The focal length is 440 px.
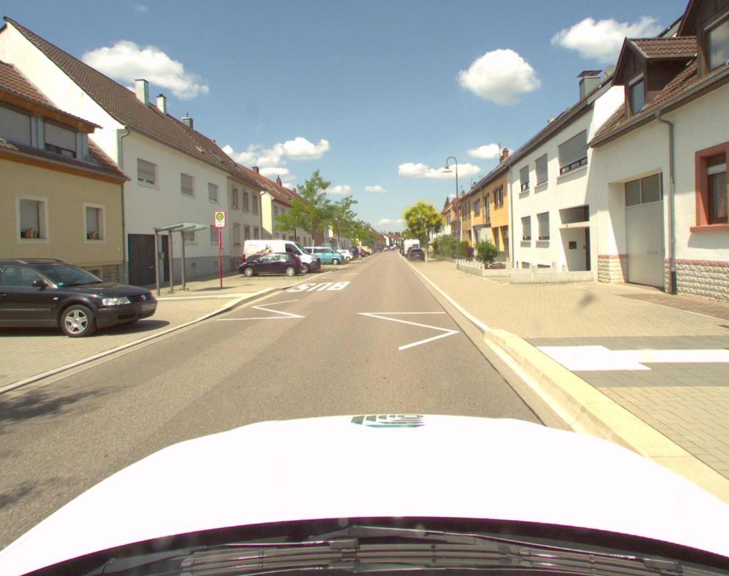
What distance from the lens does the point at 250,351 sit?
7072 mm

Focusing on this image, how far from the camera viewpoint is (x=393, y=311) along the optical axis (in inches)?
437

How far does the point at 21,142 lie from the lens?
49.7 ft

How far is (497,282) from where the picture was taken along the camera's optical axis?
17.0 m

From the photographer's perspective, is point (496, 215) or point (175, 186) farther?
point (496, 215)

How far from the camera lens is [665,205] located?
1151 cm

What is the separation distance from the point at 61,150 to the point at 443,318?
53.8 ft

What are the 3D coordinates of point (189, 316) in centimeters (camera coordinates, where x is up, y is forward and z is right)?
(-66, 1130, -430)

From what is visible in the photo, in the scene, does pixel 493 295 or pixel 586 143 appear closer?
pixel 493 295

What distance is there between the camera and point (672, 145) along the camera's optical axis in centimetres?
1095

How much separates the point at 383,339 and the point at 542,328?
8.89 ft

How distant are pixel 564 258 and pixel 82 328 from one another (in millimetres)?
18069

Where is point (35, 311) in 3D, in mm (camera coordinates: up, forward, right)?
(-405, 8684, -6159)

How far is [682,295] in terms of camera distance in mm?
10899

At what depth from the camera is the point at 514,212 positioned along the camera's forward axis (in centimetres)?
2789

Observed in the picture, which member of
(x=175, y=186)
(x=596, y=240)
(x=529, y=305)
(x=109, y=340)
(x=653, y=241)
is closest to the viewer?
(x=109, y=340)

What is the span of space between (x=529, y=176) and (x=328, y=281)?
1251cm

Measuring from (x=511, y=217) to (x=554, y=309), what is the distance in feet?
66.2

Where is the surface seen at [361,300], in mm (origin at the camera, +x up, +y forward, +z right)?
(-341, 13469, -53)

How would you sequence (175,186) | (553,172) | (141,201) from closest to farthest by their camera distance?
(553,172) < (141,201) < (175,186)

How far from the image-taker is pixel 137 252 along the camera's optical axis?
22.2m

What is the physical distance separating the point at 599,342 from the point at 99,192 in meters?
19.5

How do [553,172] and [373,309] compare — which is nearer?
[373,309]
